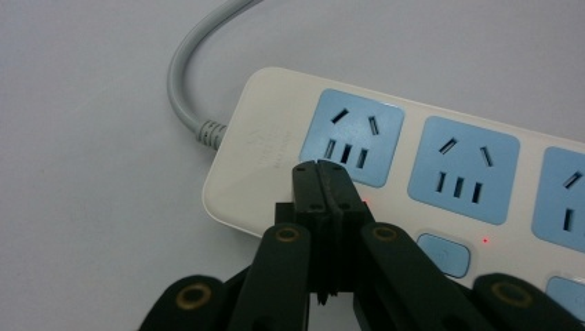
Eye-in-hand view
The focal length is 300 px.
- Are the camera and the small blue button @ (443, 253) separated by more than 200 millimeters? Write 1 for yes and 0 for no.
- 0
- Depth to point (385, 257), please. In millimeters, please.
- 63 millimeters.
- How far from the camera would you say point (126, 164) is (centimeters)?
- 15.7 centimeters.
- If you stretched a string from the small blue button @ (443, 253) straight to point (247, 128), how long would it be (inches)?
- 3.4 inches.
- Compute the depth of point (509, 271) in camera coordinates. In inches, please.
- 3.9 inches.
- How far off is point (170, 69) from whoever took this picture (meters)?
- 0.162 meters.
